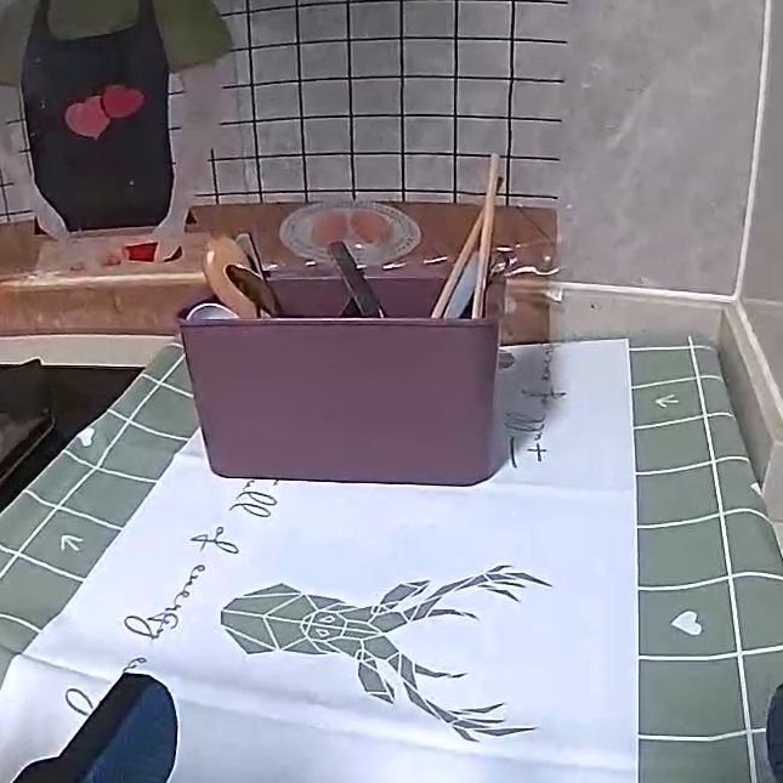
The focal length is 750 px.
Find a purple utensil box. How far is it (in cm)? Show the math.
Pixel: (308, 396)
Endpoints: (189, 370), (495, 382)
Apparent size = √((495 − 189)² + (382 − 370)²) = 306 px
Real size ≈ 18.1 cm
Depth = focal length × real size ÷ apparent size = 750 × 18.1 ÷ 306 = 44.4 cm
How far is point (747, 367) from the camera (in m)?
0.478
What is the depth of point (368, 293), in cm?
46.0
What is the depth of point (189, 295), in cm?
61.9
